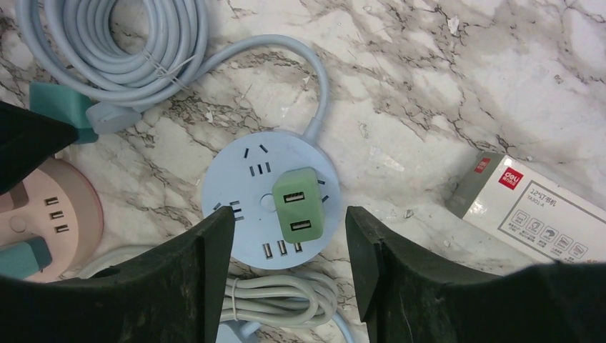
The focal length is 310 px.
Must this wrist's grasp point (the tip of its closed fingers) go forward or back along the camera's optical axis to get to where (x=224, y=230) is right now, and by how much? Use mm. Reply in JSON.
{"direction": "back", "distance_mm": 24}

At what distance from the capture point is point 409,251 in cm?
8.8

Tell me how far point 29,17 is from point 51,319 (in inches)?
9.40

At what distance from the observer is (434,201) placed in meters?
0.256

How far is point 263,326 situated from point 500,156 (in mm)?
243

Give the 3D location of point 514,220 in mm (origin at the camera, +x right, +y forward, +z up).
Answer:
(149, 219, -33)

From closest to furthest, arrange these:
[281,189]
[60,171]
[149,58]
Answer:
[281,189] → [149,58] → [60,171]

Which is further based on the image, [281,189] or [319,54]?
[319,54]

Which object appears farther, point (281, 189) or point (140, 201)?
point (140, 201)

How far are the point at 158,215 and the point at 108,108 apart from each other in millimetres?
99

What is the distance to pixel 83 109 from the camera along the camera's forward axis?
0.244 m

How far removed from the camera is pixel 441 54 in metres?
0.238

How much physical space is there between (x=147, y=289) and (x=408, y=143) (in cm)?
22.5

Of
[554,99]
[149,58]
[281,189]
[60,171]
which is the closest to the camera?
[281,189]

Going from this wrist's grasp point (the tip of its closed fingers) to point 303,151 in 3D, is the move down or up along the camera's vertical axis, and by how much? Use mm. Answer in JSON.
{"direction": "up", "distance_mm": 34}

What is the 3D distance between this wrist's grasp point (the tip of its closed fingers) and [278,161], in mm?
86

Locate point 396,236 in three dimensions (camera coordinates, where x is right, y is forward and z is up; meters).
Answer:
(0.030, 0.102, -0.021)

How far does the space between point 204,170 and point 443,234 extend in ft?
0.688

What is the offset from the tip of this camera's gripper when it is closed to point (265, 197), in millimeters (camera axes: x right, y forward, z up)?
(-23, 85, 0)

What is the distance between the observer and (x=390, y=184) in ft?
0.841

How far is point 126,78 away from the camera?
218 mm

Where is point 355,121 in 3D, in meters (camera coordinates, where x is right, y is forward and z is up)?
(0.041, 0.251, 0.042)

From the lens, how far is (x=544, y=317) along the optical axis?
3.4 centimetres

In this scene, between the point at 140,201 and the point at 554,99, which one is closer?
the point at 554,99

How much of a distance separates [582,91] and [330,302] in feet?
0.834

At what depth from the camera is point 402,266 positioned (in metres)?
0.075

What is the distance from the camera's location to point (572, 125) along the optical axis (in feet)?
0.784
